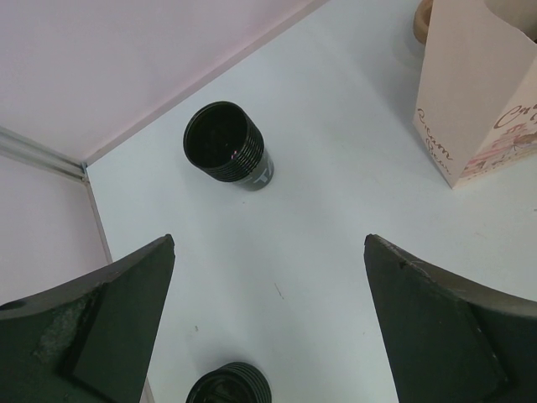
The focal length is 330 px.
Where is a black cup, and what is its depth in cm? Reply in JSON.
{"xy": [222, 140], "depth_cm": 45.1}
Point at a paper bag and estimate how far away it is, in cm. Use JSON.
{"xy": [476, 108], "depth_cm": 27.7}
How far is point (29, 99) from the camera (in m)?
0.50
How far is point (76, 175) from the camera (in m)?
0.64
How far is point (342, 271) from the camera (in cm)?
44.3
